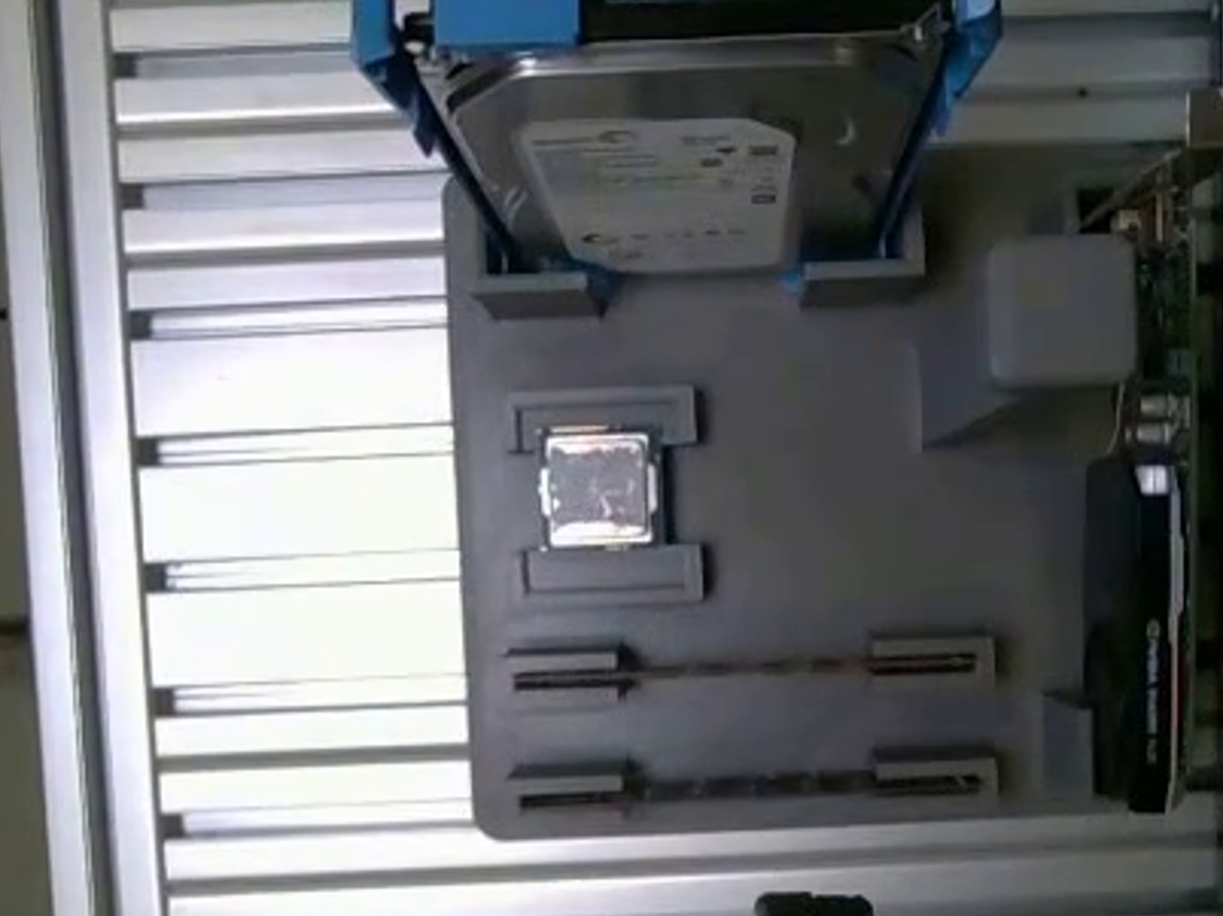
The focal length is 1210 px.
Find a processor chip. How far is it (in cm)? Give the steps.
Position in the image: (600, 476)
Endpoints: (540, 488), (655, 488)
Size in pixels = 655 - 540 = 115 px
Physical size ~ 3.4 cm
Depth = focal length * physical size / size in pixels = 1210 * 3.4 / 115 = 35.8 cm
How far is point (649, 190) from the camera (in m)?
0.29
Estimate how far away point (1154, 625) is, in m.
0.30
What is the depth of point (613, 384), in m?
0.36
